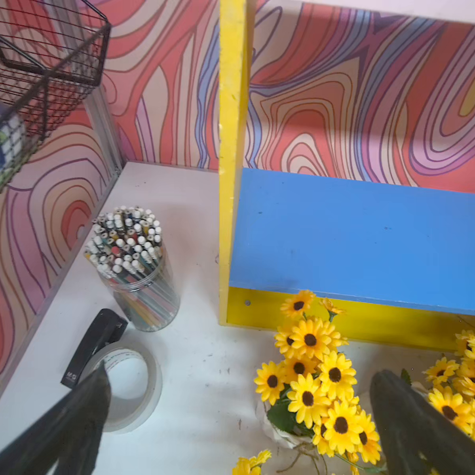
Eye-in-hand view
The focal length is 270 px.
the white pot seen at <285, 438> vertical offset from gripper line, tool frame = Down 233 mm
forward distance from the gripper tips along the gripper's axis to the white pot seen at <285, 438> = 104 mm
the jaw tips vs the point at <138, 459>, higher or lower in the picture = Higher
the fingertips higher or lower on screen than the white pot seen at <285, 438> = Higher
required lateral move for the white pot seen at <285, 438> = Right
